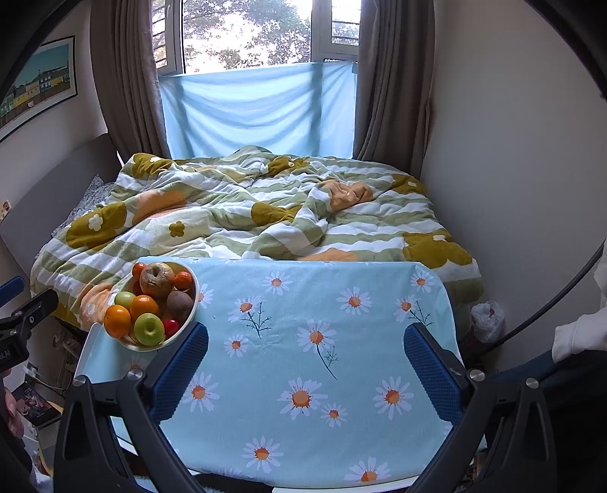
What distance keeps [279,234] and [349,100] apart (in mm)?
1150

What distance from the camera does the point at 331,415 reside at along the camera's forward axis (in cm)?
27.1

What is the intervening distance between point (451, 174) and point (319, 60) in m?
1.02

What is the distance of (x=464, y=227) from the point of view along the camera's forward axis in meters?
0.87

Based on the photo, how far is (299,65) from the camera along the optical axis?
1.06 m

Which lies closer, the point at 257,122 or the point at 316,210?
the point at 316,210

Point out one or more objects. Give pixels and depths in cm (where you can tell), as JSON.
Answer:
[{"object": "white bowl", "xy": [192, 303], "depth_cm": 35.9}, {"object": "daisy-print blue cloth", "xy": [304, 379], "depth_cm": 31.0}, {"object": "white bag", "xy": [488, 319], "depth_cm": 63.2}, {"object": "white sleeve", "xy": [577, 338]}]

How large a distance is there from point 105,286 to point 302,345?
792 mm

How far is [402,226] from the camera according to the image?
816 millimetres

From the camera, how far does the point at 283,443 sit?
24.1cm

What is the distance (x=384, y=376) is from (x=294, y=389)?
136mm

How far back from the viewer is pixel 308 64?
105.3 cm

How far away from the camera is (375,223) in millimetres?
871

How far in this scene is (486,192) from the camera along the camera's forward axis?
692 mm

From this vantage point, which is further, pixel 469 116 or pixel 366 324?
pixel 469 116

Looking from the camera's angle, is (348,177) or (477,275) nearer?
(477,275)

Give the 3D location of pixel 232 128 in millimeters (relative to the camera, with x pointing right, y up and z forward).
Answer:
(-483, 886, 1345)

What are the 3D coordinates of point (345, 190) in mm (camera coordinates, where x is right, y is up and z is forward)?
(180, 301, 970)
